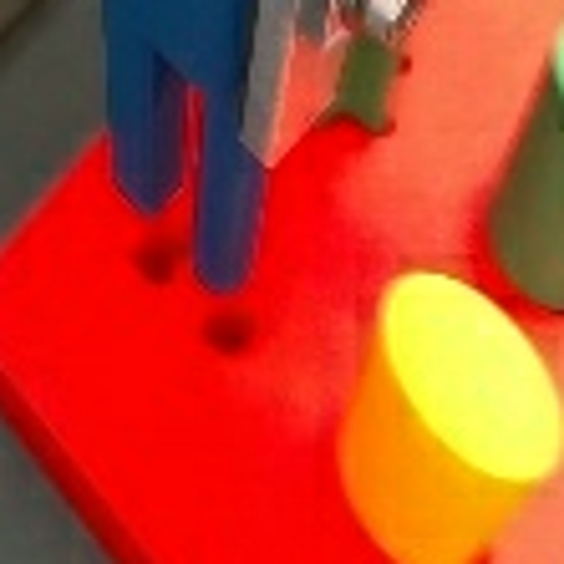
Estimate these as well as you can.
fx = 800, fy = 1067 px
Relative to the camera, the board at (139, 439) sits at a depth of 19 centimetres.
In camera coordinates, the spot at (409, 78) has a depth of 24 centimetres.
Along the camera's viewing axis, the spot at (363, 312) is 21 centimetres out.
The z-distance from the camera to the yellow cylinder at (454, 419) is 15 centimetres.
